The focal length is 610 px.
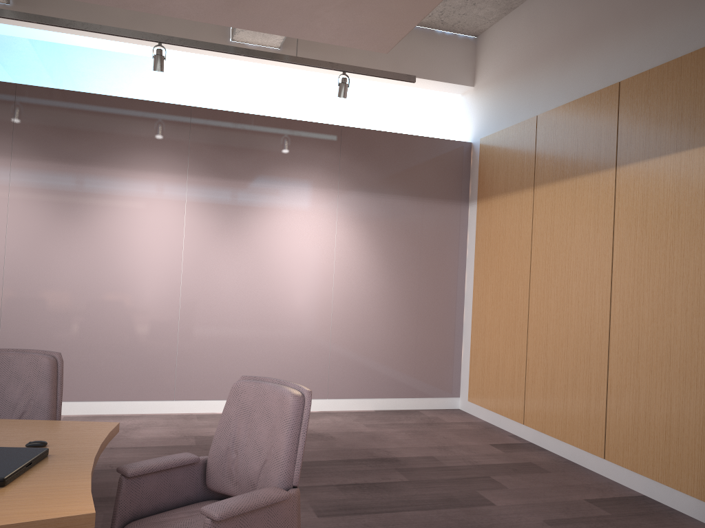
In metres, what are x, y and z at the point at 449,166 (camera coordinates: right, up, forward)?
(1.10, 1.10, 6.90)

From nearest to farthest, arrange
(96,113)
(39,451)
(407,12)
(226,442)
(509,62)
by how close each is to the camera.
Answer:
(39,451) < (226,442) < (407,12) < (96,113) < (509,62)

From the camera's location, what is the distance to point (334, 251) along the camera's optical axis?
6.48m

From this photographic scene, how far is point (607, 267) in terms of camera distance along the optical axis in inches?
187

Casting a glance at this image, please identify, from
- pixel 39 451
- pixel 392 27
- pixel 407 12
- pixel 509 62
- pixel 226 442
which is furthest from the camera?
pixel 509 62

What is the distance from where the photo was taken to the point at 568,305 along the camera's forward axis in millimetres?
5167

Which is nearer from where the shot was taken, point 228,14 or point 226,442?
point 226,442

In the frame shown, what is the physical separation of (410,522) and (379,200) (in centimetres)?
378

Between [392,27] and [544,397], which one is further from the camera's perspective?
[544,397]

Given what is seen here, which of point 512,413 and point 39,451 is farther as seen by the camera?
point 512,413

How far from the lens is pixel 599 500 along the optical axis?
4102 mm

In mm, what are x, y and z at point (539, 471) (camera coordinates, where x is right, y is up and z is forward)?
(1433, -1596, 4680)

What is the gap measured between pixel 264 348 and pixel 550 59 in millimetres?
3930

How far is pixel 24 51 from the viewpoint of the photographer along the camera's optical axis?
5911mm

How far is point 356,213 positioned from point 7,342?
3.57 meters

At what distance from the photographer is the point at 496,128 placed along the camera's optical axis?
648cm

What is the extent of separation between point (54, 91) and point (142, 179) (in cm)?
110

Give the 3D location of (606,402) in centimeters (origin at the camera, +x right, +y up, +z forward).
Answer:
(194, -106, 467)

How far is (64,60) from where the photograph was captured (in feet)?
19.7

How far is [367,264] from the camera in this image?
6.60 meters

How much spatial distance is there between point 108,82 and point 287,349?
3247 mm

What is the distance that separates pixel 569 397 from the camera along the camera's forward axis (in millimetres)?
5083

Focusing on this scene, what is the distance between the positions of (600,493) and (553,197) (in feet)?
8.18
